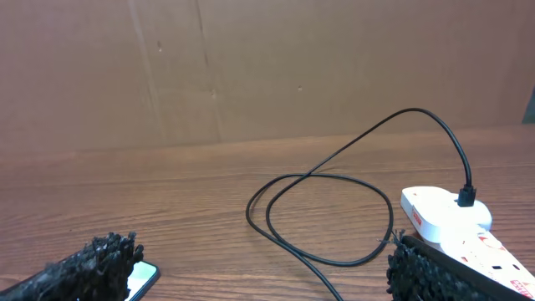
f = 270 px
> Figure out whether the black plug at [466, 193] lies left or right of the hand. Use a full sentence.
In this image, the black plug at [466, 193] sits on the gripper's right.
> What forward advance puts the fingertips level with the black plug at [466, 193] in cm? Use a full sentence.
The along-axis distance from the fingertips to the black plug at [466, 193] works out to 15.9 cm.
